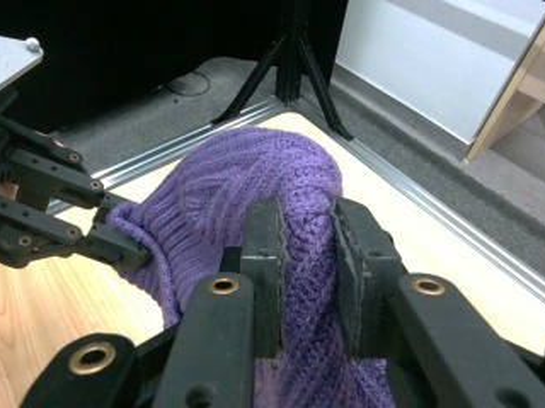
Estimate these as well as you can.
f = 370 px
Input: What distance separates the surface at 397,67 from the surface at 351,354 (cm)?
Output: 157.3
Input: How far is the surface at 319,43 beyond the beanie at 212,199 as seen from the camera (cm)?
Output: 120.0
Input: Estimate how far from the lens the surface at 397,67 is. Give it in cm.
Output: 146.3
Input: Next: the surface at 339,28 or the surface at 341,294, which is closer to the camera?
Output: surface at 341,294
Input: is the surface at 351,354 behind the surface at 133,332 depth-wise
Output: no
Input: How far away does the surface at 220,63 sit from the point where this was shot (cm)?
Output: 184.7
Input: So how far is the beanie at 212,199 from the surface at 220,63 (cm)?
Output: 184.3
